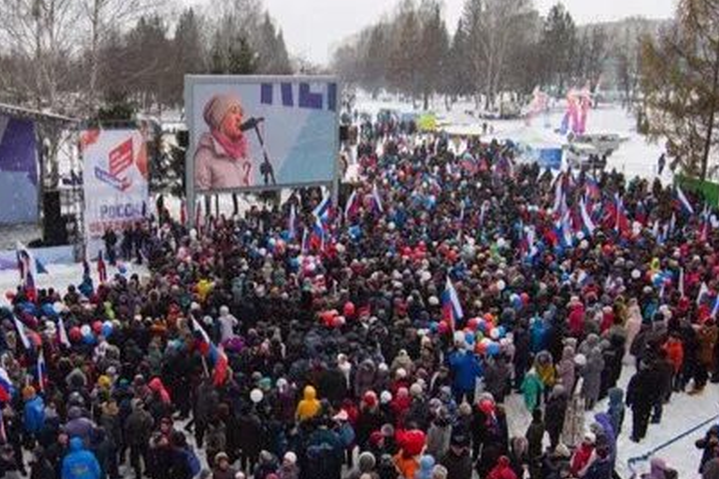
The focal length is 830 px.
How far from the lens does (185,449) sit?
9.63 m

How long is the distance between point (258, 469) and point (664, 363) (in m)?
6.62

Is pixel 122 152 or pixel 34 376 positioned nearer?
pixel 34 376

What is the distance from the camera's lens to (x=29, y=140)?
84.6ft

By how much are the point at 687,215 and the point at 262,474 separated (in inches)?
766

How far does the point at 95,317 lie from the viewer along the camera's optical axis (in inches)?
554

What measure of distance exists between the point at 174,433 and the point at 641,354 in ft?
24.7

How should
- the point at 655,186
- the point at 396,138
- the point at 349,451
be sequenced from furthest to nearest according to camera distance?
the point at 396,138 → the point at 655,186 → the point at 349,451

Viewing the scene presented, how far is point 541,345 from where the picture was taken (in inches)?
541

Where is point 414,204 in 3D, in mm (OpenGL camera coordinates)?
(1555, 1011, -25499)

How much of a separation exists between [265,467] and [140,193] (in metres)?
14.0

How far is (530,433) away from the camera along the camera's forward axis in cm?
1058

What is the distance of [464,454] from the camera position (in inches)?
361

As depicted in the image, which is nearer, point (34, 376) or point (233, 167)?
point (34, 376)

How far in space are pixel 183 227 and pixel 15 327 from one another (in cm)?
987

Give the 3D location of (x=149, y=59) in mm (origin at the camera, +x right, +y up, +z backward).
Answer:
(-13897, 11737, -54103)

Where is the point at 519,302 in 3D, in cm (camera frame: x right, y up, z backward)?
(269, -112, -1463)

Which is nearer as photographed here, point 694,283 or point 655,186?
point 694,283

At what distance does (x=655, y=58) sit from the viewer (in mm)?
31984

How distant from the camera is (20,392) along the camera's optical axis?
35.6 ft

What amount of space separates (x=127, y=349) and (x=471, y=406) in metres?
5.25

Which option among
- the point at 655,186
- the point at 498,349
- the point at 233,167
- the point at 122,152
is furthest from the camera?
the point at 655,186

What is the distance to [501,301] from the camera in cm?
1551
